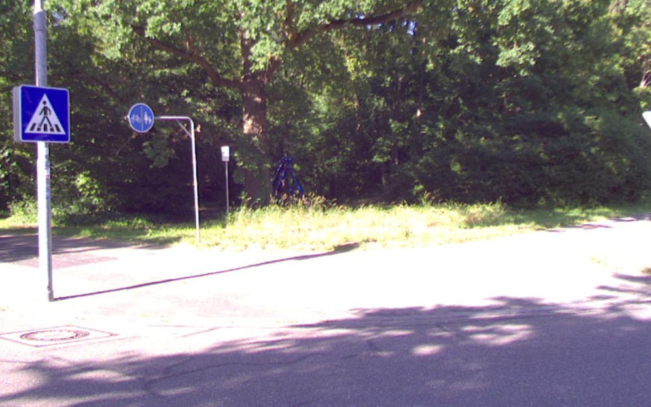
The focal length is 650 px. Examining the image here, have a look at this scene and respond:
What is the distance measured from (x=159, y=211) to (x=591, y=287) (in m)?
17.3

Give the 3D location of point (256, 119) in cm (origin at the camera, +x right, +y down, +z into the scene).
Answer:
(-251, -297, 2349)

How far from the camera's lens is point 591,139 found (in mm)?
29353

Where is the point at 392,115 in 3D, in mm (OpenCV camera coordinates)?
(4097, -5403, 42038)

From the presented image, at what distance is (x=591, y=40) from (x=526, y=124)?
410 inches

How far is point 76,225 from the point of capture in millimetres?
21115

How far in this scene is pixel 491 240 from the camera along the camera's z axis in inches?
622

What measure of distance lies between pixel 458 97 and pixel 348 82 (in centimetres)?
1316

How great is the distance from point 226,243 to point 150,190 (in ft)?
29.8

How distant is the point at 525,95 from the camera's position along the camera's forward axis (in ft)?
121

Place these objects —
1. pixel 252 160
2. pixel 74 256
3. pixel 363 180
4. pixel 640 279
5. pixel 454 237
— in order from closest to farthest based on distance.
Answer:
pixel 640 279 → pixel 74 256 → pixel 454 237 → pixel 252 160 → pixel 363 180

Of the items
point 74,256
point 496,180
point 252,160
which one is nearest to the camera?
point 74,256

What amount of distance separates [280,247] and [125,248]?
12.6 feet

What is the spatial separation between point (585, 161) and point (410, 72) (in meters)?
10.1

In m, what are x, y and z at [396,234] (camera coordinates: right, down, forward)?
(1.74, 0.77, 17.06)

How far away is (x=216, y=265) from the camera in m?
12.1

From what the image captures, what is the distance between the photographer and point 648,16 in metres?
18.0

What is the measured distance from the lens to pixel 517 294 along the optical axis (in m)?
9.69

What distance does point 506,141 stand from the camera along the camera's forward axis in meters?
28.9

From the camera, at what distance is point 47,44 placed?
1779cm

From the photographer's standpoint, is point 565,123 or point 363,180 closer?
point 565,123
